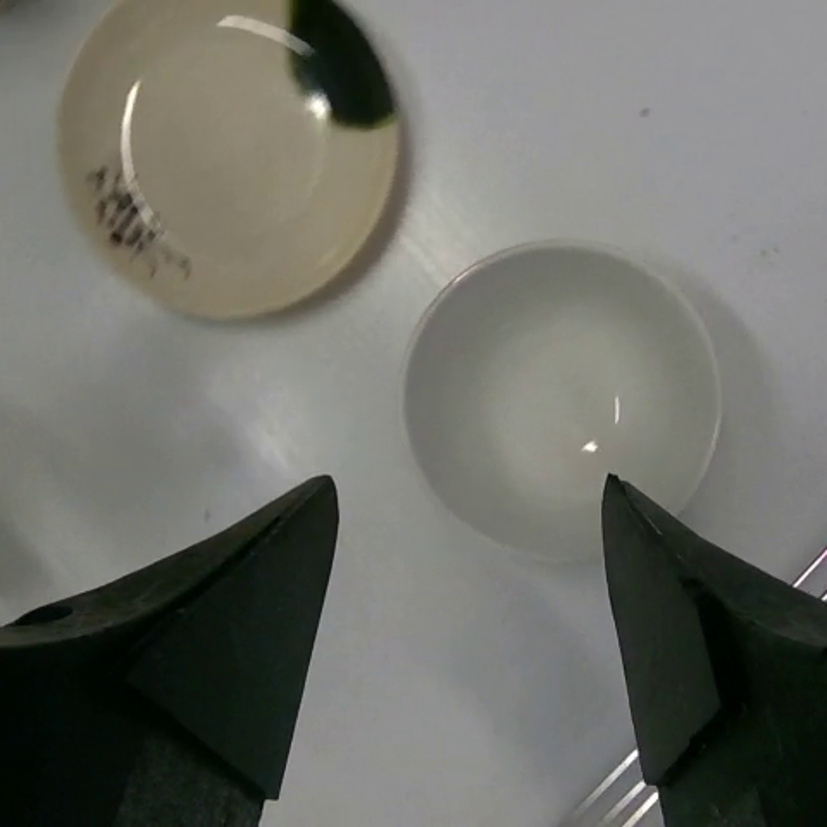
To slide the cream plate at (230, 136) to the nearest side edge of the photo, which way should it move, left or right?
left
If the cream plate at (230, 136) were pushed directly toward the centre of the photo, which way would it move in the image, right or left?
right
